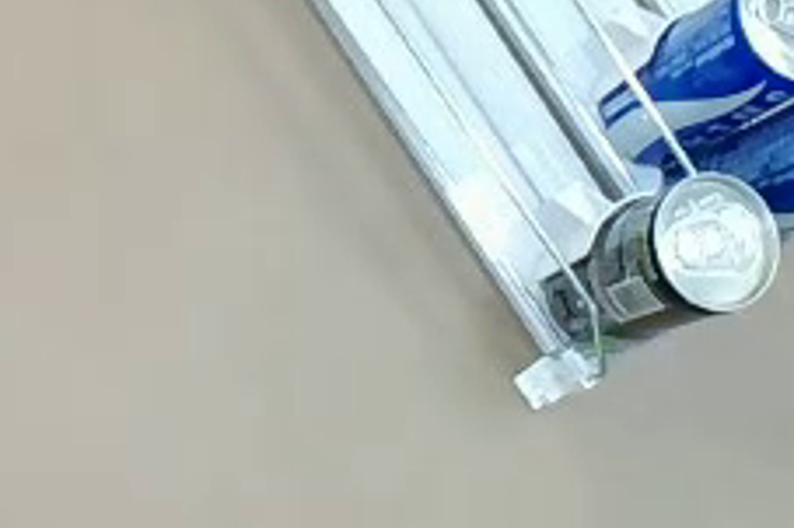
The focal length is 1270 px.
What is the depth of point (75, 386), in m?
0.488
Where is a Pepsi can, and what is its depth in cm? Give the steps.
Location: (753, 50)
Endpoints: (693, 16), (758, 116)
Span in the image = sqrt((758 - 693)**2 + (116 - 16)**2) = 119 px
True span ~ 4.7 cm
Depth = focal length * true span / span in the image = 1270 * 4.7 / 119 = 50.2 cm
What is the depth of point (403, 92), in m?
0.557
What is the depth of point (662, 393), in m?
0.581
